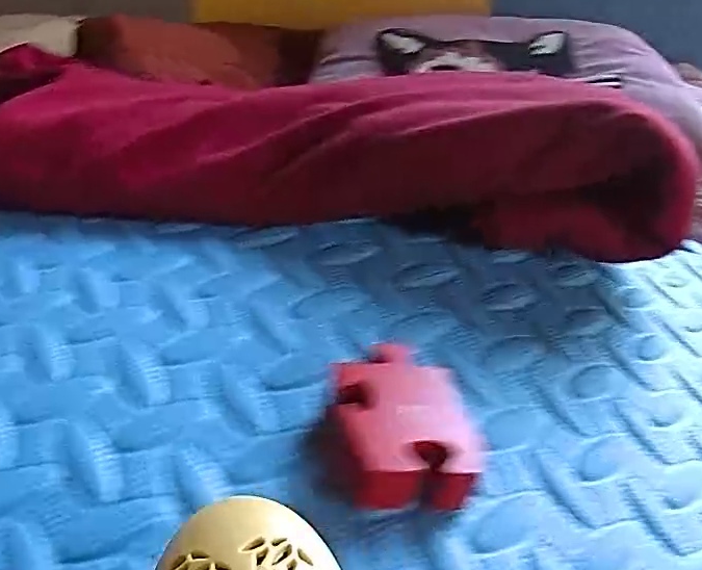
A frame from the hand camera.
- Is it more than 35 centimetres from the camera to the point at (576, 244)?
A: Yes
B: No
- B: No
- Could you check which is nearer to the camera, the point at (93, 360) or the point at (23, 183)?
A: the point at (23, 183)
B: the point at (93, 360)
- B: the point at (93, 360)
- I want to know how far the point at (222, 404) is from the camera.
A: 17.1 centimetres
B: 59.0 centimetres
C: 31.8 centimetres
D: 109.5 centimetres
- A: 17.1 centimetres
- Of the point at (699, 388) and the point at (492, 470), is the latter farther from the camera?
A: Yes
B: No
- B: No
